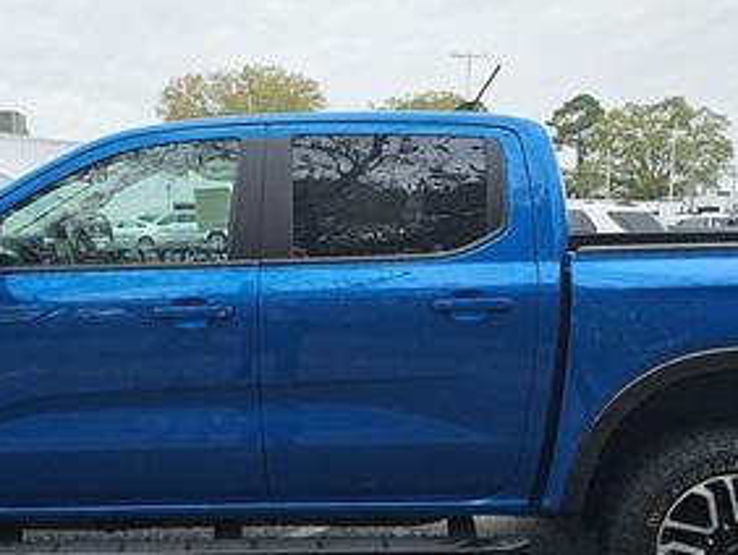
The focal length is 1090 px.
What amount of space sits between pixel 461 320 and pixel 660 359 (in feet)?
2.29

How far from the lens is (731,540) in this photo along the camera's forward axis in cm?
391

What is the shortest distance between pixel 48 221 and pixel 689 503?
2502mm

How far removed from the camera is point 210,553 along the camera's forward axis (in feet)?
12.3

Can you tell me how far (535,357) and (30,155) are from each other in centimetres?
5510

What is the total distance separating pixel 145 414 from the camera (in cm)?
377

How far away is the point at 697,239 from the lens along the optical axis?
4417 mm

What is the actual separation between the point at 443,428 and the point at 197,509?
94 centimetres

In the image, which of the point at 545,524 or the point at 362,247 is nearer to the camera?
the point at 362,247

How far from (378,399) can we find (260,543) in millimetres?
674

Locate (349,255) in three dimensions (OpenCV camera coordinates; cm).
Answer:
(-7, -8, 391)

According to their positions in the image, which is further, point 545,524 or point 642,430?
point 545,524

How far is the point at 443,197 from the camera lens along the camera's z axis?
400 cm

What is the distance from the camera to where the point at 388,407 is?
3.84m

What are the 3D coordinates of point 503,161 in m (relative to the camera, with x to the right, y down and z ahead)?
(0.48, -0.42, 4.06)

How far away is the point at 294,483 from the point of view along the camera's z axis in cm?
388

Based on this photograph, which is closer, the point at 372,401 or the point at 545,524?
the point at 372,401

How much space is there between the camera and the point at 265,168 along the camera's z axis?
3985mm

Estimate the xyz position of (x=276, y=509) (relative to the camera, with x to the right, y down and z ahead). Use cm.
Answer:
(-34, 85, 393)

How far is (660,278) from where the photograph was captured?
12.6 ft

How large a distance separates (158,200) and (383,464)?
49.4 inches
